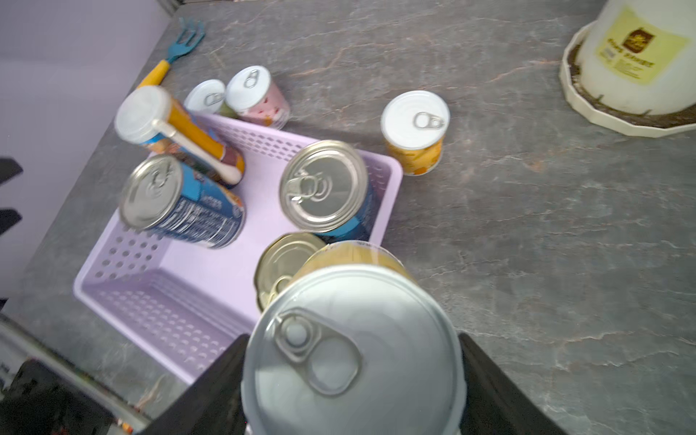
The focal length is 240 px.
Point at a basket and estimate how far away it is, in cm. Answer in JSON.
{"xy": [170, 290], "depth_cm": 35.1}
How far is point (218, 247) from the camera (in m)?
0.343
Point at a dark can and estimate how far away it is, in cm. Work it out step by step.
Position in the image: (175, 203)
Opposite edges: (175, 238), (192, 169)
Span in the image = √((192 - 175)² + (238 - 169)²) = 71 px
Physical span ≈ 7.7 cm
Depth = focal length · physical span / span in the image = 240 · 7.7 / 71 = 26.0 cm
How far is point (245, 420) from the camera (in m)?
0.084
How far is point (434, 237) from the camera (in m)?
0.291
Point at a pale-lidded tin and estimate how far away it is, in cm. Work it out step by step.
Position in the image: (330, 203)
Opposite edges: (279, 194), (373, 188)
Span in the image = √((373 - 279)² + (194 - 188)²) = 94 px
Physical span ≈ 8.6 cm
Depth = focal length · physical span / span in the image = 240 · 8.6 / 94 = 22.0 cm
